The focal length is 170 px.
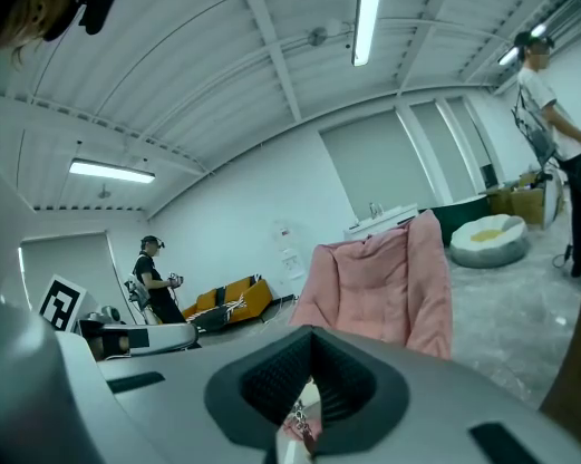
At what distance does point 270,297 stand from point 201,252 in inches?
63.34

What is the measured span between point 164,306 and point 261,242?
169.4cm

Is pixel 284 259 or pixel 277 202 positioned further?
pixel 277 202

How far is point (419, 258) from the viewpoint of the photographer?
437 mm

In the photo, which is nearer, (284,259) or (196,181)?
(284,259)

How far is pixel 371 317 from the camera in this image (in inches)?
23.11

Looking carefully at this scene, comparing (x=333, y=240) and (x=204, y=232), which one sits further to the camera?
(x=204, y=232)

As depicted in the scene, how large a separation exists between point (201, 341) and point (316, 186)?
3.114 metres

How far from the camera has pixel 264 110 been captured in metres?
2.277

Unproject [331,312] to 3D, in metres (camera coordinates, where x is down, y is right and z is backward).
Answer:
(0.375, 0.187, -0.710)

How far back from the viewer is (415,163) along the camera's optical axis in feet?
7.695

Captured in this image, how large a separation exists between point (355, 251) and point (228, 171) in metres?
2.936

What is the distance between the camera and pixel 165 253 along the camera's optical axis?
334.6cm

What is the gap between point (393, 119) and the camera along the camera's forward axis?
2.425m

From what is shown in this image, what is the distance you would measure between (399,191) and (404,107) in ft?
5.329

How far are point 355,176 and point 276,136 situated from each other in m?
1.526

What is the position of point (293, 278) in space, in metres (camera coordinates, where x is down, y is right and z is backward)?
(0.671, 0.042, -2.380)

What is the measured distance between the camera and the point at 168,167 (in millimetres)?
2593

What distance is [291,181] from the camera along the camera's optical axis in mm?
2724

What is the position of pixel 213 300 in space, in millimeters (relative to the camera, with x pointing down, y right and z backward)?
(1244, -1454, -2879)

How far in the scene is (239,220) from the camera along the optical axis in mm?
2927
